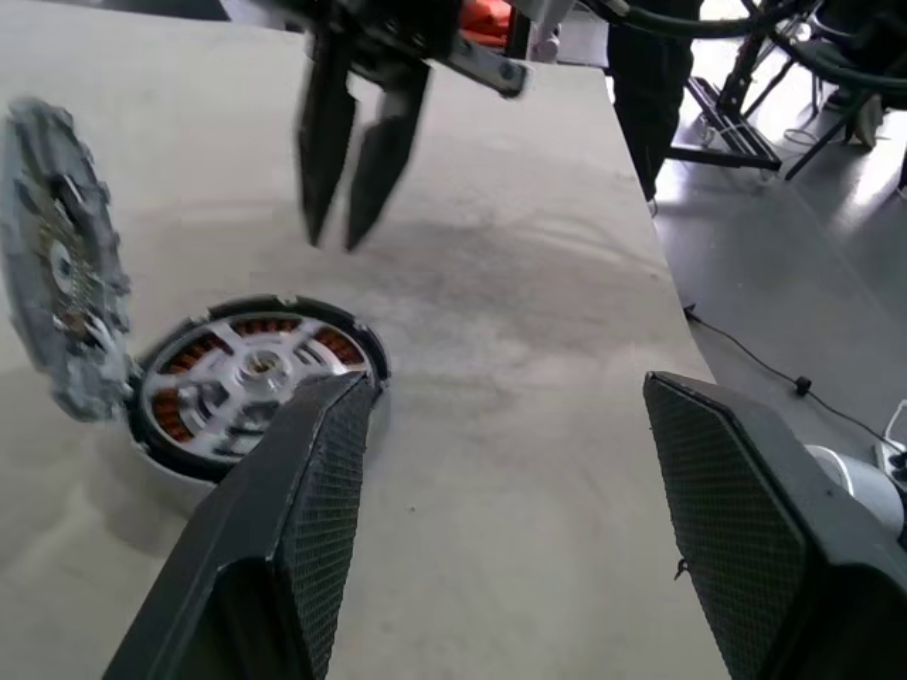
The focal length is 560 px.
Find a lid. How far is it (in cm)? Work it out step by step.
Position in the image: (67, 284)
Edge pixels: (46, 104), (83, 420)
Apparent size = √((83 − 46)² + (420 − 104)²) = 318 px
True size ≈ 8.6 cm
Distance = focal length × true size ÷ apparent size = 560 × 8.6 ÷ 318 = 15.1 cm
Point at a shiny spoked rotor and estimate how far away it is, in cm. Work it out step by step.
Position in the image: (216, 386)
Edge pixels: (144, 428), (352, 319)
Apparent size = √((352 − 144)² + (428 − 319)²) = 235 px
True size ≈ 8.2 cm
Distance = focal length × true size ÷ apparent size = 560 × 8.2 ÷ 235 = 19.5 cm
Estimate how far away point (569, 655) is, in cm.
16.4
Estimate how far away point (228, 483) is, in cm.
6.9
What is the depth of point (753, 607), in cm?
6.8
